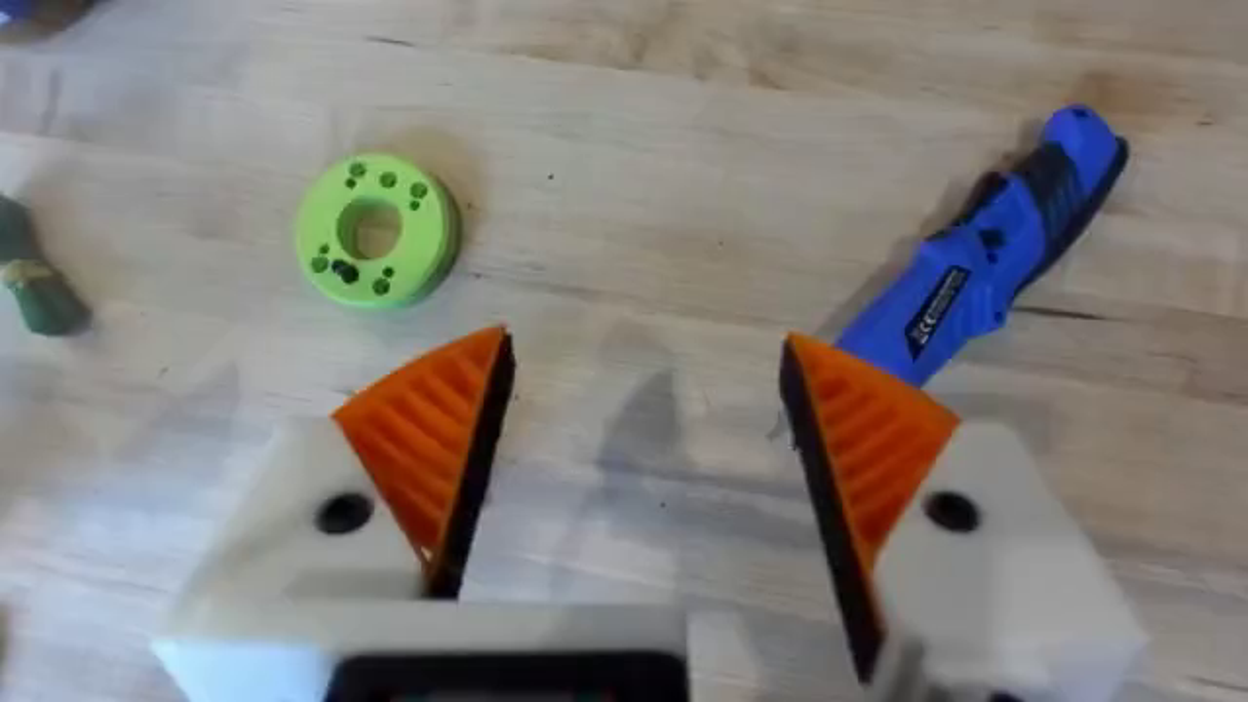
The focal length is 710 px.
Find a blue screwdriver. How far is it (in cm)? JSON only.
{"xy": [985, 264], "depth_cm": 34.4}
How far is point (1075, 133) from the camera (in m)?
0.353
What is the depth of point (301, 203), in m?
0.422
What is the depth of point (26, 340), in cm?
42.8
